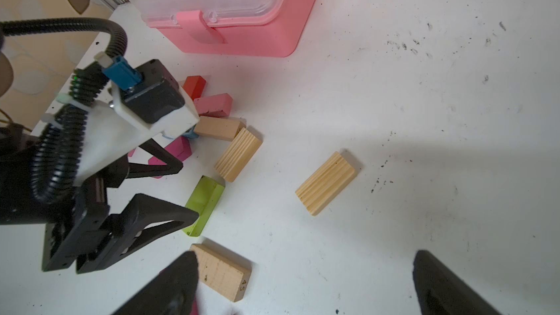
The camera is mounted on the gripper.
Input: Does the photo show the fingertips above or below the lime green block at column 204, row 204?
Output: below
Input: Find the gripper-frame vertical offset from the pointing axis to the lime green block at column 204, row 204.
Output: 9.4 cm down
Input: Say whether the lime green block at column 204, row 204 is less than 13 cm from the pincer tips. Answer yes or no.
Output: no
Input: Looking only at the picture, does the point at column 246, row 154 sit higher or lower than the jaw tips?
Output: higher
